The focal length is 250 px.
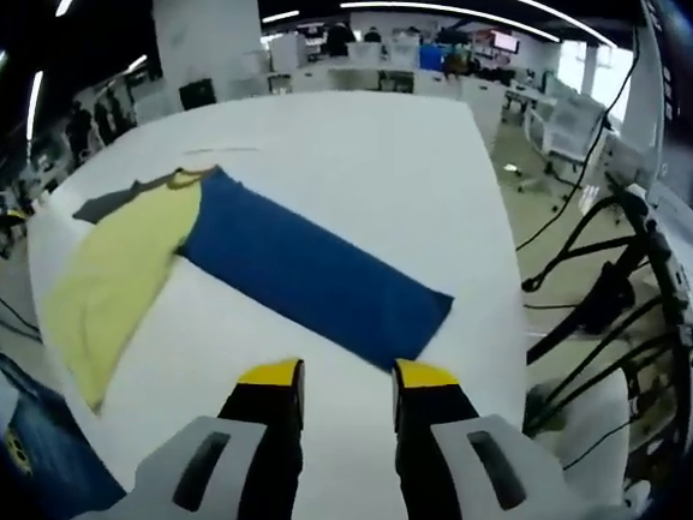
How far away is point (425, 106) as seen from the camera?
0.670 metres

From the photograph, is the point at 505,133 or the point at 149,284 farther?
the point at 505,133

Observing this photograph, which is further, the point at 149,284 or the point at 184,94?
the point at 184,94

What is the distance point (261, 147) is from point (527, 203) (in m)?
1.860

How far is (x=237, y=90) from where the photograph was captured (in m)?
2.381

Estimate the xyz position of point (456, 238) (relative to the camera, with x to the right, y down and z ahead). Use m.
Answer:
(0.125, -0.024, 0.269)

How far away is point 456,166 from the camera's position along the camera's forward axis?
1.270 ft

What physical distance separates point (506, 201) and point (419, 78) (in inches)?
48.06

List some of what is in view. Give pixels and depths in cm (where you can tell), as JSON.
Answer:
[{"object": "blue sleeve", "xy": [311, 274], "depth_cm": 24.5}, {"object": "stand", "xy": [604, 310]}]

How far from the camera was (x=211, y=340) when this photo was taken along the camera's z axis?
0.199 meters

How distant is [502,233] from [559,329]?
0.969ft

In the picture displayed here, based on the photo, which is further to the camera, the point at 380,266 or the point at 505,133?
the point at 505,133

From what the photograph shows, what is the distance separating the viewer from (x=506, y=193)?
5.257 ft

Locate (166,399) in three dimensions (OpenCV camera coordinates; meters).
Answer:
(-0.157, 0.124, 0.156)

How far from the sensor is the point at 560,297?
3.396 feet

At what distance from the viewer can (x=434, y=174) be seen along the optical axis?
14.39 inches

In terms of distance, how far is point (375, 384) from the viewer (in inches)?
6.73

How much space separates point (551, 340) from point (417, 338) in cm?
41.4
